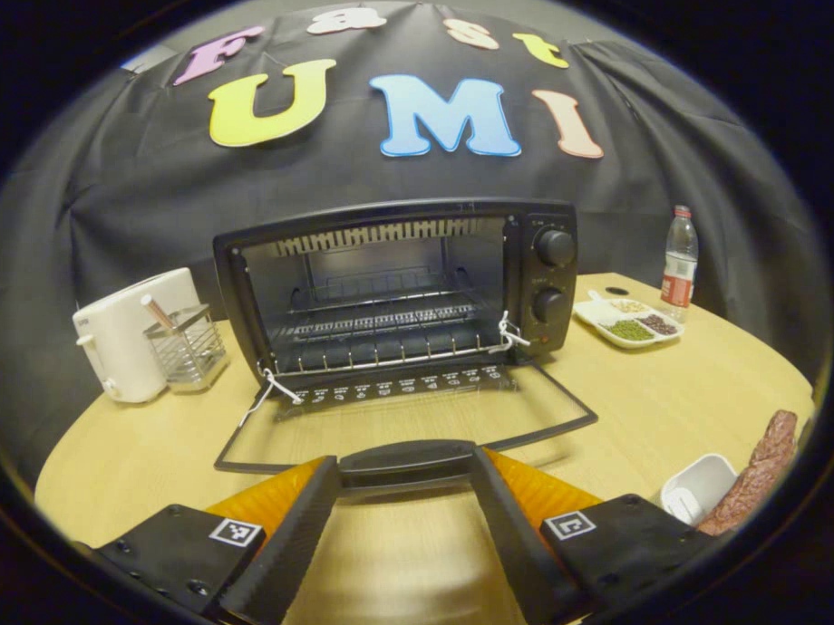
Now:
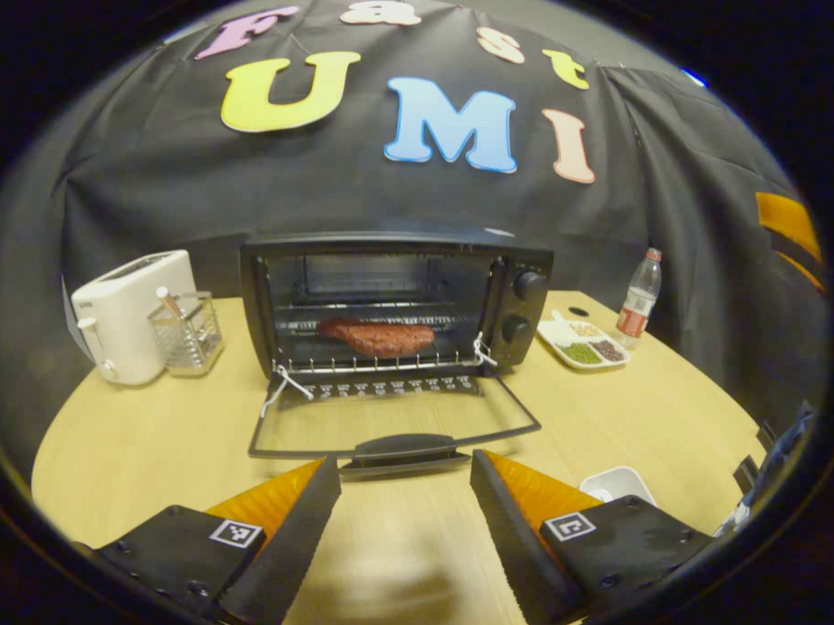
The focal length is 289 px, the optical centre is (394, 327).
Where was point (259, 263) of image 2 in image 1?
[235, 255]
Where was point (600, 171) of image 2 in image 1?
[606, 145]
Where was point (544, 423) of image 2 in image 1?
[600, 413]
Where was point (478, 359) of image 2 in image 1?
[505, 341]
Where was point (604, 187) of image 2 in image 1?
[614, 161]
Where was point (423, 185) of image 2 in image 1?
[428, 178]
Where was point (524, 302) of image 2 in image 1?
[552, 268]
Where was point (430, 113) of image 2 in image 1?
[419, 106]
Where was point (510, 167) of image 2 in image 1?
[514, 149]
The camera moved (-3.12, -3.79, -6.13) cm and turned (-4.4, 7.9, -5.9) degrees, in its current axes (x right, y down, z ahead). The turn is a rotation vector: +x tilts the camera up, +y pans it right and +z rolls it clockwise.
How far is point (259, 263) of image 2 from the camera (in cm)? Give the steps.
In image 1: (235, 255)
Lens distortion: too large to triangulate
Depth ~ 26.8 cm
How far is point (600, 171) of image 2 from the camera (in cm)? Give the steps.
In image 1: (606, 145)
Lens distortion: too large to triangulate
Depth ~ 63.2 cm
